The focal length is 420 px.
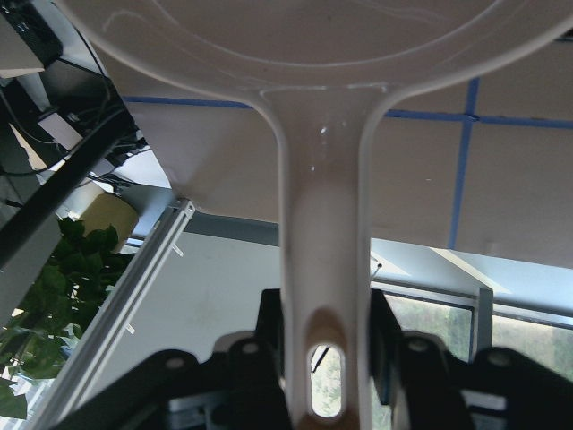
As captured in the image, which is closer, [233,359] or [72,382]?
[233,359]

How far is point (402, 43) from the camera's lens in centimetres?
17.6

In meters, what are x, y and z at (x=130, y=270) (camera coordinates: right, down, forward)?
(-0.295, 0.102, 0.755)

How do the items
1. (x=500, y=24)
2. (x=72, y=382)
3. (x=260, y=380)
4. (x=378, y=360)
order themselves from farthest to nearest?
(x=72, y=382) → (x=500, y=24) → (x=378, y=360) → (x=260, y=380)

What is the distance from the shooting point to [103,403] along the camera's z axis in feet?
0.286

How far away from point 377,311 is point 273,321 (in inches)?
1.37

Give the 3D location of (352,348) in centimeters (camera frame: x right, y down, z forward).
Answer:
(1.9, 4.5, 13.8)

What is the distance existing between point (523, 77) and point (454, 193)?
181 mm

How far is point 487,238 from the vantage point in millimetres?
602

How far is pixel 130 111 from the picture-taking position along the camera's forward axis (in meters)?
0.700

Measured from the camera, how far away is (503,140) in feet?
1.543

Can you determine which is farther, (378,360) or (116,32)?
(116,32)

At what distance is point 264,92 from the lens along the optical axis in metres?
0.144

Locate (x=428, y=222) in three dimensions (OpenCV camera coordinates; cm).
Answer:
(19.9, 1.4, 61.9)

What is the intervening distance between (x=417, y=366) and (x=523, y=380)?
2.4 cm

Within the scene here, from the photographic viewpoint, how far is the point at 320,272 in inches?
5.44

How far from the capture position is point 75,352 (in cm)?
66.3

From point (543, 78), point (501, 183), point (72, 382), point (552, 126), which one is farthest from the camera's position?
point (72, 382)

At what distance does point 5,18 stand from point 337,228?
581 mm

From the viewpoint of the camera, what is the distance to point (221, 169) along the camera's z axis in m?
0.705

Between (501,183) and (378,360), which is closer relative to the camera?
(378,360)

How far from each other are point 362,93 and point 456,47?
5.3 centimetres

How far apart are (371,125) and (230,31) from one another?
8.2 cm
